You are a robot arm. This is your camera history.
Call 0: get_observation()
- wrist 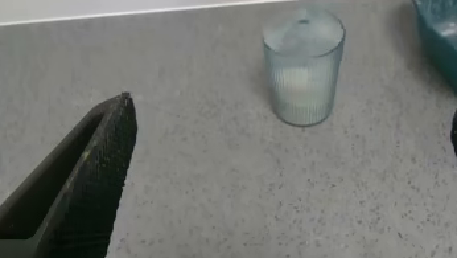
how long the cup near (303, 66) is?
About 0.128 m
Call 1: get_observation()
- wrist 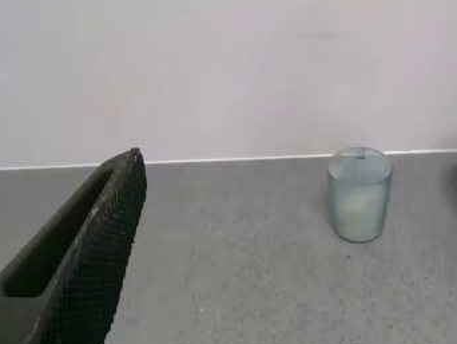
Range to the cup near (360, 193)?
About 0.536 m
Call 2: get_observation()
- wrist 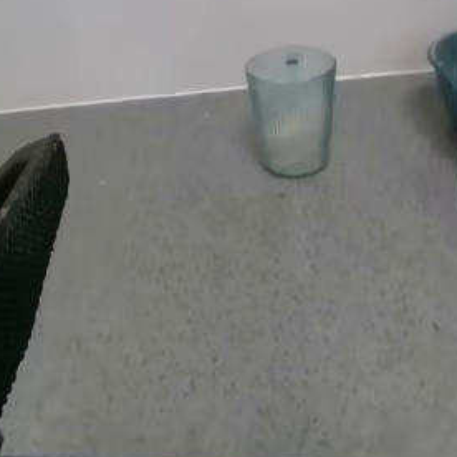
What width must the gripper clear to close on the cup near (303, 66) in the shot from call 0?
About 0.073 m
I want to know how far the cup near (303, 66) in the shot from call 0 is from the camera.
About 0.412 m
